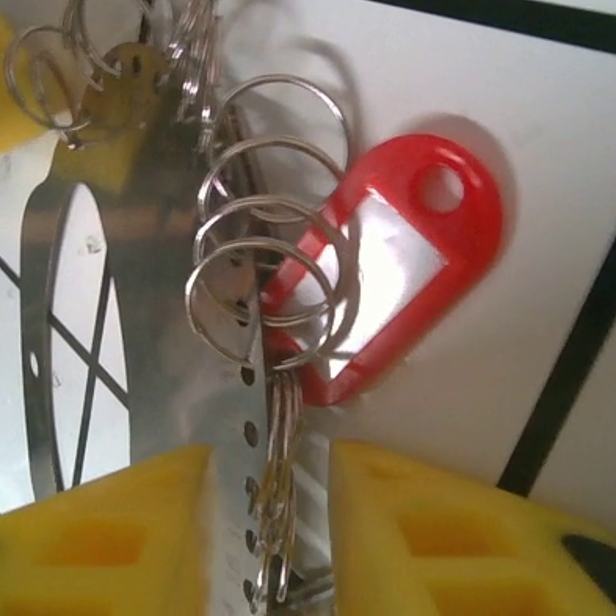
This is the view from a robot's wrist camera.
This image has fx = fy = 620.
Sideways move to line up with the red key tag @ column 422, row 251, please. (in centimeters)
2 centimeters to the right.

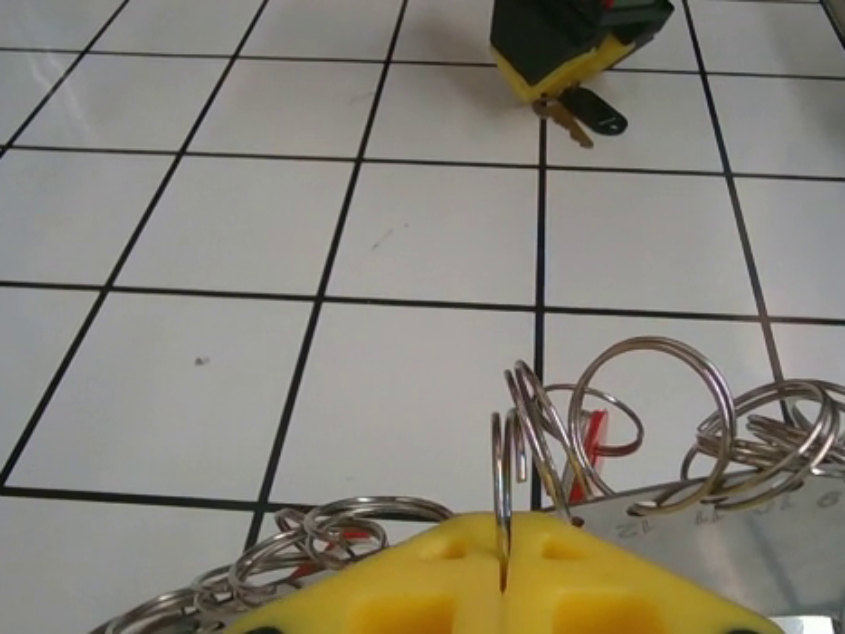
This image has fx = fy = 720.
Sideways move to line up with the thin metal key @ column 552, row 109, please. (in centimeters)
3 centimeters to the right.

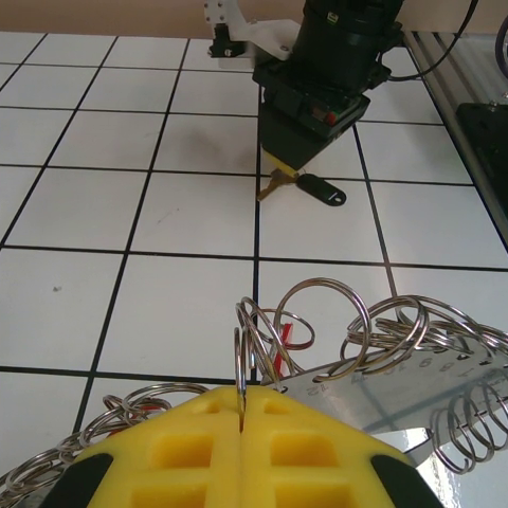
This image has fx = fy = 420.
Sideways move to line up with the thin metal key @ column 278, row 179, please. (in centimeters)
4 centimeters to the right.

